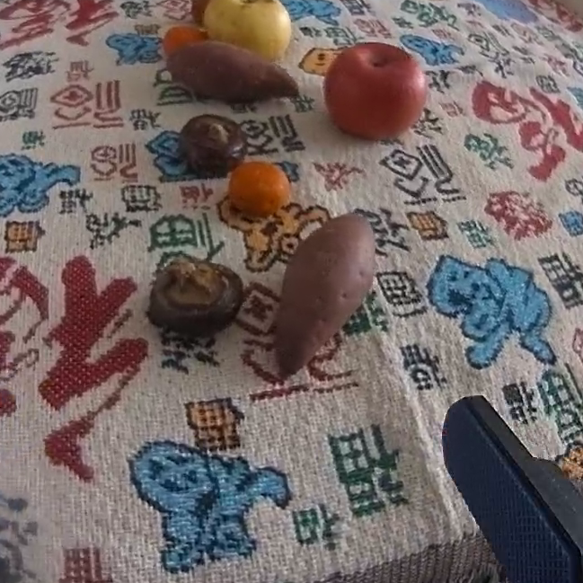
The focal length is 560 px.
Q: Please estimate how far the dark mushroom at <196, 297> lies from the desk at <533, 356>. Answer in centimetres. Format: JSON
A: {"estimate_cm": 17.2}
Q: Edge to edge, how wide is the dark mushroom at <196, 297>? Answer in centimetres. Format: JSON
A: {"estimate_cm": 4.1}
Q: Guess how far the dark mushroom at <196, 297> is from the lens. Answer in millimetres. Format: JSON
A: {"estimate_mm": 239}
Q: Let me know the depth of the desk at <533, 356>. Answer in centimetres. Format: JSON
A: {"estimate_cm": 24.2}
